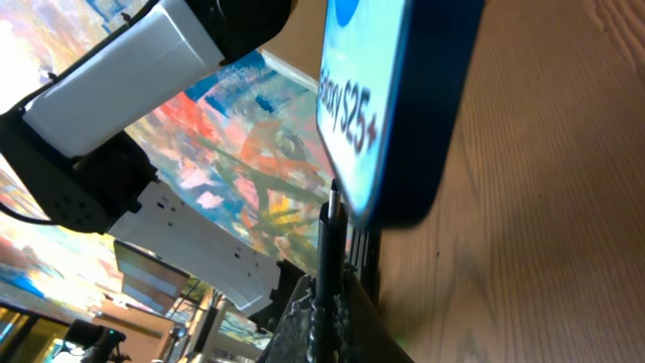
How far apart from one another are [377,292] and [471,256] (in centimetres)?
17.6

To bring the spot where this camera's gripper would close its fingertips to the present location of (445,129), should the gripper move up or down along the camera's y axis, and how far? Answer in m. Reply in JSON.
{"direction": "up", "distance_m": 0.040}

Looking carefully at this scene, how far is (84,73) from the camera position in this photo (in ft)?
0.788

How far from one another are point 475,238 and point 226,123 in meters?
0.848

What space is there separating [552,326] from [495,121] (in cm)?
26.6

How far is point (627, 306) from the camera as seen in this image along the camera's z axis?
22.5 centimetres

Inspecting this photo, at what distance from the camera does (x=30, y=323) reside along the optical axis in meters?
3.882

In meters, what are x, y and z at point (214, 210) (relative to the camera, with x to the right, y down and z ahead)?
(-0.463, 0.134, 1.437)

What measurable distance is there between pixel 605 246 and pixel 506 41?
14.28 inches

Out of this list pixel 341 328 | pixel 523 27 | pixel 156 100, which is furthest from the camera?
pixel 523 27

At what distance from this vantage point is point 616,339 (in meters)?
0.222

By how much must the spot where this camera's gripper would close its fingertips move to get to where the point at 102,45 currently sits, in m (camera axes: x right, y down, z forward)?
(-0.160, -0.134, 0.144)

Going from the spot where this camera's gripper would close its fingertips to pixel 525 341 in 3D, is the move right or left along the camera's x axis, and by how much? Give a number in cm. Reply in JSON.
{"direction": "right", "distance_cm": 17.4}

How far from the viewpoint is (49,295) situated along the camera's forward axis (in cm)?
345.4

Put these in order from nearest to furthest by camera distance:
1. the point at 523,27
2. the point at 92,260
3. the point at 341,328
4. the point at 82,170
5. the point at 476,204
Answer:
the point at 341,328 → the point at 82,170 → the point at 476,204 → the point at 523,27 → the point at 92,260

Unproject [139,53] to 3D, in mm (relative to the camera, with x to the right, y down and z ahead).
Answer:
(-125, -87, 226)

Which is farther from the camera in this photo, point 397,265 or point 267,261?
point 397,265

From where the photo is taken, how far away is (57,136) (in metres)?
0.273

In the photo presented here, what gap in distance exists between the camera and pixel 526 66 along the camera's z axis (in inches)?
16.94

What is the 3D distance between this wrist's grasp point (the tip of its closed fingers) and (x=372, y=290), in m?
0.435

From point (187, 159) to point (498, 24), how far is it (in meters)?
1.048

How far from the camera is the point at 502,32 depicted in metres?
0.518

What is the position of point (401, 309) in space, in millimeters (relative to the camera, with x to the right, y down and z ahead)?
(108, 171, 430)

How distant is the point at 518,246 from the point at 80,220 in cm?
42.0

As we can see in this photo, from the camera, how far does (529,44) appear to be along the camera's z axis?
0.445 m

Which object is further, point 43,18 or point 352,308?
point 43,18

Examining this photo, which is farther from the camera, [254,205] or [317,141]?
[254,205]
